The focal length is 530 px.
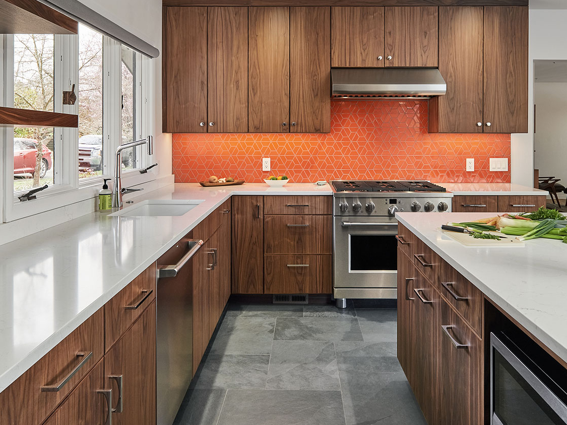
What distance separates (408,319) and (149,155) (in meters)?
2.53

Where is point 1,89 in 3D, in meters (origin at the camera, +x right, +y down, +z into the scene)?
(-1.09, -0.48, 2.11)

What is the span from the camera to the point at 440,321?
1931mm

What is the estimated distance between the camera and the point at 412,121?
476 centimetres

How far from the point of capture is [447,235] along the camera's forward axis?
214cm

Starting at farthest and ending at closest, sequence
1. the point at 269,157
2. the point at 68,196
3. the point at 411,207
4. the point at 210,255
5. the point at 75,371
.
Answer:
the point at 269,157 > the point at 411,207 > the point at 210,255 > the point at 68,196 > the point at 75,371

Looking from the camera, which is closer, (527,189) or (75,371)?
(75,371)

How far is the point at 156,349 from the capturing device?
1947 mm

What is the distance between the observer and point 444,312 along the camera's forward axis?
73.9 inches

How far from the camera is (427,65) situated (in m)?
4.43

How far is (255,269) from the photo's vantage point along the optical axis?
13.9 ft

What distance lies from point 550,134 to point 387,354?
30.3 feet

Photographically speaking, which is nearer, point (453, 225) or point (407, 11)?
point (453, 225)

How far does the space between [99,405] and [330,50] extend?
12.1 ft

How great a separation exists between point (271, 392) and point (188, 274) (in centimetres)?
76

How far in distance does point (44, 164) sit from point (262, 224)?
188 centimetres

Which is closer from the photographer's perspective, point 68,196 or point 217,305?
point 68,196

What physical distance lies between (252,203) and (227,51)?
1.32 metres

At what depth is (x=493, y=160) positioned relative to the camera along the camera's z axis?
4761 millimetres

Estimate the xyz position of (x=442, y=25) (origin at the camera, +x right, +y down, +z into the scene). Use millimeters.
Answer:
(1319, -1555, 4415)

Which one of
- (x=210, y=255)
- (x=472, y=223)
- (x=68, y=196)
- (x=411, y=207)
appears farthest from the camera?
(x=411, y=207)

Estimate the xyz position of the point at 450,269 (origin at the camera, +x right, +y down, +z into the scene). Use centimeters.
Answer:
(57, 19, 181)

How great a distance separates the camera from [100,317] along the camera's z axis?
1.36 m
